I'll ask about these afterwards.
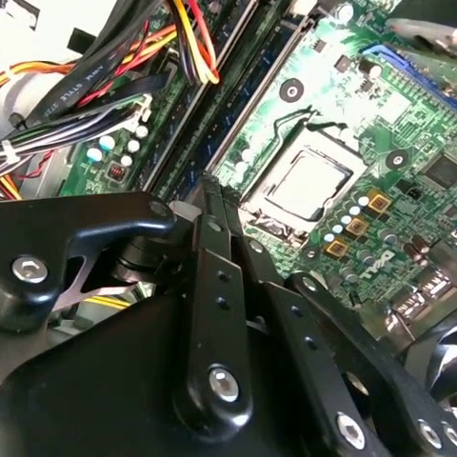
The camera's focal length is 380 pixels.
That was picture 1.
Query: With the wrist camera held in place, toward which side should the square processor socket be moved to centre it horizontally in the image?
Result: left
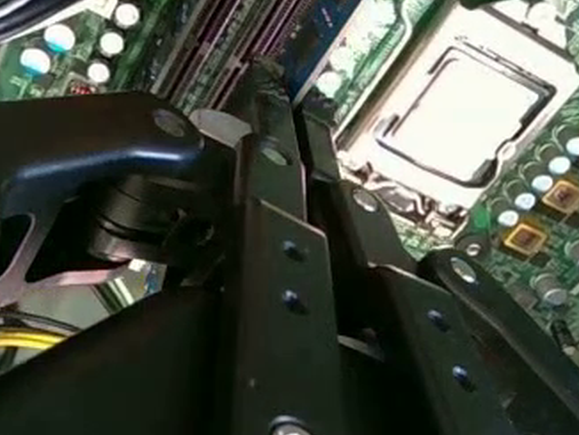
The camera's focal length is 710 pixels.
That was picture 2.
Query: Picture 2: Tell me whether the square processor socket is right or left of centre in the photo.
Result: right
